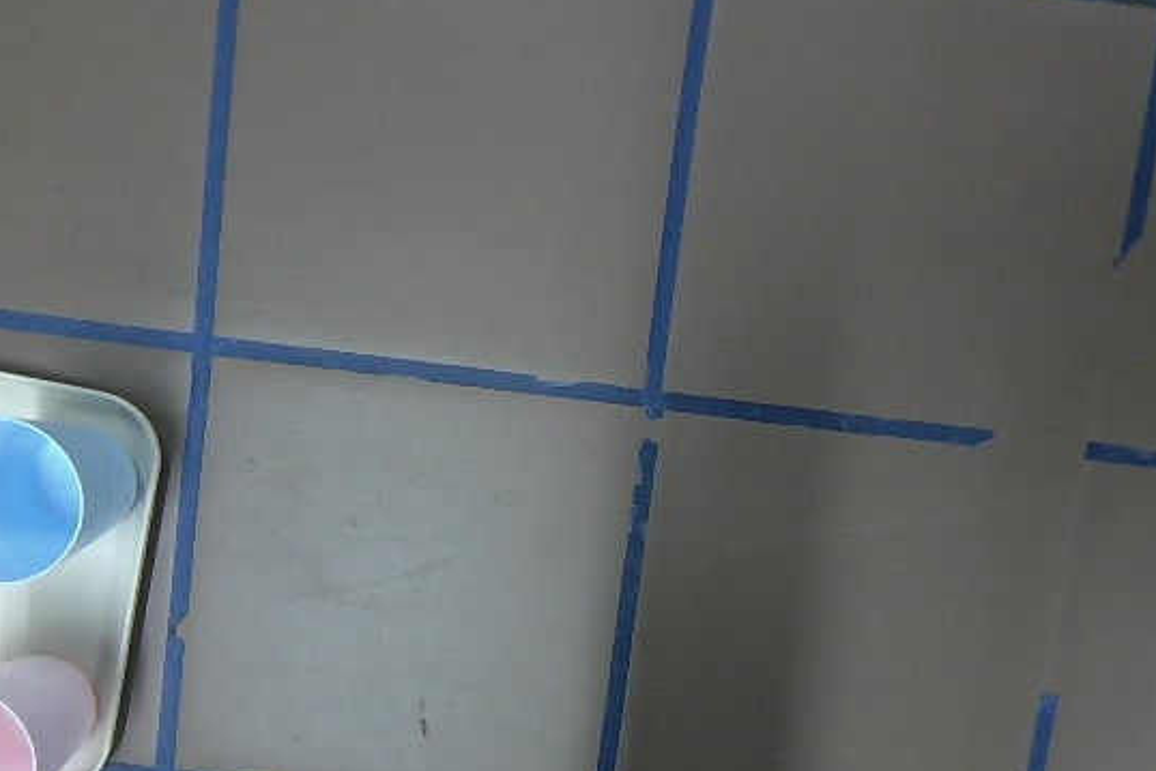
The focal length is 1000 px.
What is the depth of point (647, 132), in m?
0.515
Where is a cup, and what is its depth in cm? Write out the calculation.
Location: (13, 497)
Edge pixels: (25, 422), (25, 580)
Apparent size = 580 - 422 = 158 px
True size: about 7.7 cm
Distance from the camera = focal length * true size / apparent size = 1000 * 7.7 / 158 = 48.7 cm
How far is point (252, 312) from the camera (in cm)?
52.0
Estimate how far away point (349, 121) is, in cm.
51.1
